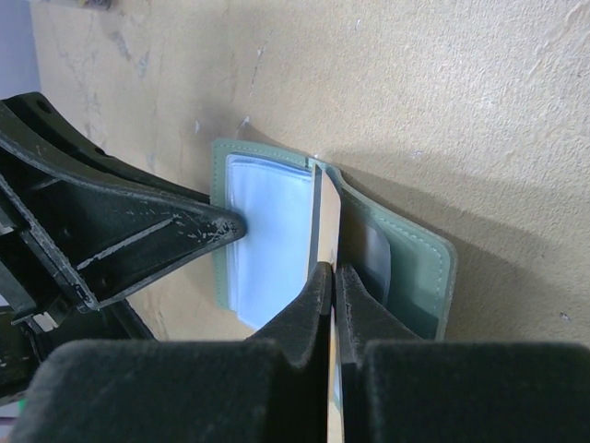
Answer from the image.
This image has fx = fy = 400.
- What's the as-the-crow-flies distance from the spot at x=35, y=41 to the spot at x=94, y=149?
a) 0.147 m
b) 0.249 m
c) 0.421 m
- c
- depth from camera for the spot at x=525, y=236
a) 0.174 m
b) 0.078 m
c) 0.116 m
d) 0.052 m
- c
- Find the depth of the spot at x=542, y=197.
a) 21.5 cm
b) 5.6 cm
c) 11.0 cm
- c
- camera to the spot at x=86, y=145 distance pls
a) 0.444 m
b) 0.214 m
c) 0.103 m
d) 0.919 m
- b
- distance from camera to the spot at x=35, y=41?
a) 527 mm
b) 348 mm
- a
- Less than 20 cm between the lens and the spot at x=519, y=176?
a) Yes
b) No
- a
